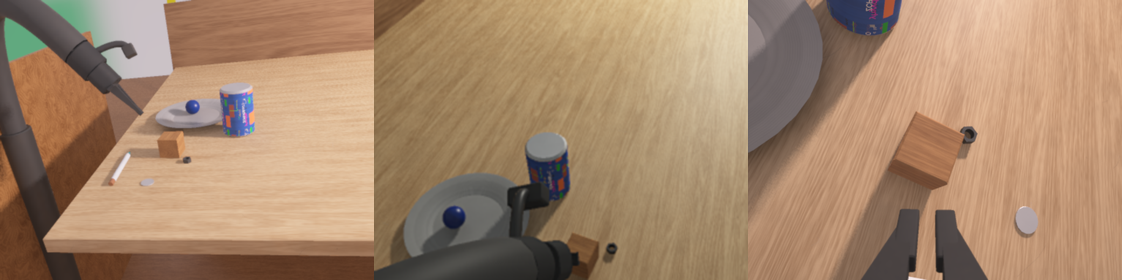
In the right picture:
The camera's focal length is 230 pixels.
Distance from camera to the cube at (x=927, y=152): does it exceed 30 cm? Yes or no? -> no
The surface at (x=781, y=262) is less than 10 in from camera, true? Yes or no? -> yes
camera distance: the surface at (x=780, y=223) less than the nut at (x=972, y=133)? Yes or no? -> yes
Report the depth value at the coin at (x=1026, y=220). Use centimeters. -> 23.2 cm
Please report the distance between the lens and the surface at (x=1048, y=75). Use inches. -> 12.0 in
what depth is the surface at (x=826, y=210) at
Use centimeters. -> 18.6 cm
